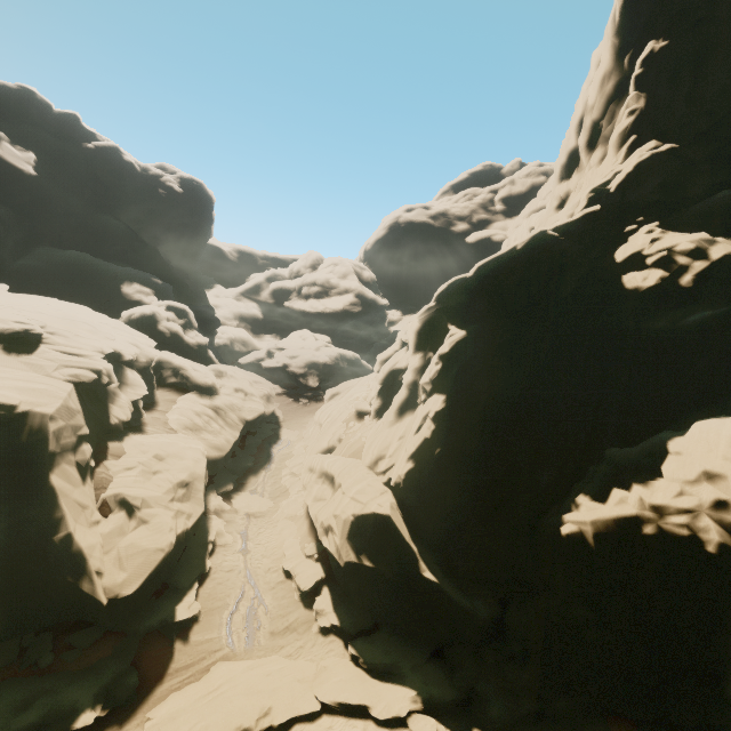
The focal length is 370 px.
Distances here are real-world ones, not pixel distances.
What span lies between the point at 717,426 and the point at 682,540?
358 cm

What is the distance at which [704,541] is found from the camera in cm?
998

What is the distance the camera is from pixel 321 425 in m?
32.0

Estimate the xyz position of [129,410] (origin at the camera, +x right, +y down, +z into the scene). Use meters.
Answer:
(-14.35, 2.74, 22.23)

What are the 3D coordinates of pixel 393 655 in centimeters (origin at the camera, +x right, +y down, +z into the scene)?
(119, 1229, 1552)

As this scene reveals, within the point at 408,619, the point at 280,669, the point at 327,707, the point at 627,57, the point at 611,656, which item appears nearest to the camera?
the point at 611,656

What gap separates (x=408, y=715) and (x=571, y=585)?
765 centimetres

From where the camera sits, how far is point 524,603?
14508mm

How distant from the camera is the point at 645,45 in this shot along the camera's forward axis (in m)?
19.7

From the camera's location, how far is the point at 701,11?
709 inches

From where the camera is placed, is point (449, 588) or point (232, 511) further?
point (232, 511)

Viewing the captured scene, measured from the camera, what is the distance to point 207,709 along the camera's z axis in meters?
12.5

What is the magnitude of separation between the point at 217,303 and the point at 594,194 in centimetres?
7340

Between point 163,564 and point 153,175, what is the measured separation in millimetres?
65860

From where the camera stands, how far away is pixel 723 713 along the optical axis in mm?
10875

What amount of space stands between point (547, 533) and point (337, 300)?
64.5 metres

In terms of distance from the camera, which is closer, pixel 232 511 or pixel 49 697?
pixel 49 697

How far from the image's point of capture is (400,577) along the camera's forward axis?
53.6 ft

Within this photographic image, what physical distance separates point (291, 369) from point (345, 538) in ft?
114

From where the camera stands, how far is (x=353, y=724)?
12.9 m

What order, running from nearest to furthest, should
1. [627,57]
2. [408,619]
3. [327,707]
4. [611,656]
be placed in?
[611,656]
[327,707]
[408,619]
[627,57]

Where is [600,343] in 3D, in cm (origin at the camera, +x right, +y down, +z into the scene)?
(1049, -99, 1633)

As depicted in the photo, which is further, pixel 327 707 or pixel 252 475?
pixel 252 475
